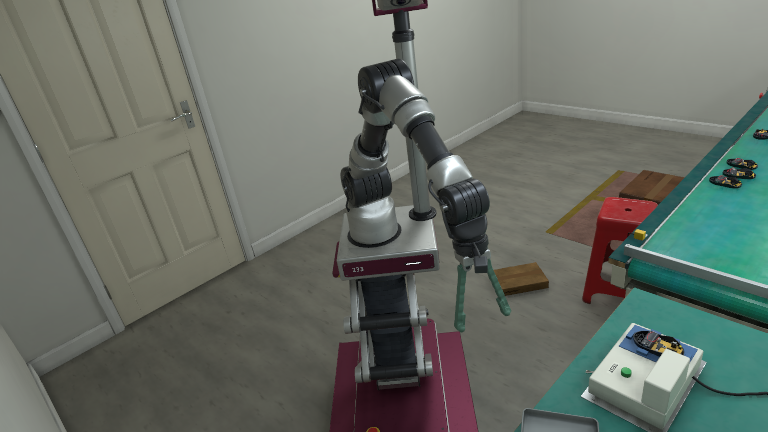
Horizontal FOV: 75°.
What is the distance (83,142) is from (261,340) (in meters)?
1.297

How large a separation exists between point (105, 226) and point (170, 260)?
1.350 feet

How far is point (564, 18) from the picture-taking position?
173.99 inches

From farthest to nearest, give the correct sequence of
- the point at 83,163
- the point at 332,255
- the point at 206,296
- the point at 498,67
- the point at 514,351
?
the point at 498,67 > the point at 332,255 > the point at 206,296 > the point at 83,163 > the point at 514,351

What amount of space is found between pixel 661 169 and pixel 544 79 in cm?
160.6

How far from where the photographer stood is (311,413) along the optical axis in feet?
6.962

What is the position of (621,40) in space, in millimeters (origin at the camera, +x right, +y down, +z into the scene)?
(1962, -1450, 4162)

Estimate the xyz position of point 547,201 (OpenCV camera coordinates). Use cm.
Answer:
(111.0, -9.8, 342.1)

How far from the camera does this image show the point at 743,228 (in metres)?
1.594

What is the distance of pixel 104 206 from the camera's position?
2575mm

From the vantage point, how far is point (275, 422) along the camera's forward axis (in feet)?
6.909

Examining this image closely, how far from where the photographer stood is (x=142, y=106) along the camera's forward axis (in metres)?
2.576

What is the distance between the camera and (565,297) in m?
2.547

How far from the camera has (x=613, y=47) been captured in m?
4.231

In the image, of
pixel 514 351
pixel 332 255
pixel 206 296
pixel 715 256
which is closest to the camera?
pixel 715 256

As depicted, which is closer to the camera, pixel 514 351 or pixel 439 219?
pixel 514 351

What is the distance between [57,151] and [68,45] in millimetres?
487

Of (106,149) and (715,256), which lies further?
(106,149)

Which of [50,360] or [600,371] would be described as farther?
[50,360]

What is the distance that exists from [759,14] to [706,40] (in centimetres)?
34.6

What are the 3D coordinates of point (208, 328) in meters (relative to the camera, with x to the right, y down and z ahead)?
(-0.944, 0.605, 2.710)

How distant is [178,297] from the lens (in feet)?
9.856

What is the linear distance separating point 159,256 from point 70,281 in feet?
1.475
